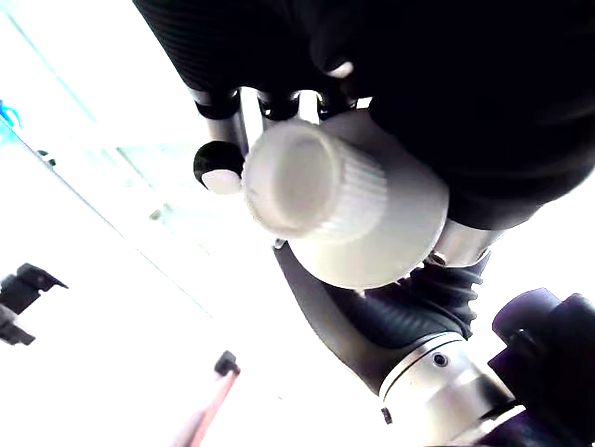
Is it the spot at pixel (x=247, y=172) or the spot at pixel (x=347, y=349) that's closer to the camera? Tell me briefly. The spot at pixel (x=247, y=172), I think.
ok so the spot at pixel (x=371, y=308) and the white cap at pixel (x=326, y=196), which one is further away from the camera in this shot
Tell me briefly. The spot at pixel (x=371, y=308) is further away.
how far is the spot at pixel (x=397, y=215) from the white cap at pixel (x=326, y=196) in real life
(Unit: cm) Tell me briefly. I get 2.0 cm.
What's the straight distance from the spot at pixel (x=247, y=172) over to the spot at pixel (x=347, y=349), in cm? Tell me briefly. It's about 9.4 cm.
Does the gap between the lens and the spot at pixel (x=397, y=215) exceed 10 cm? no
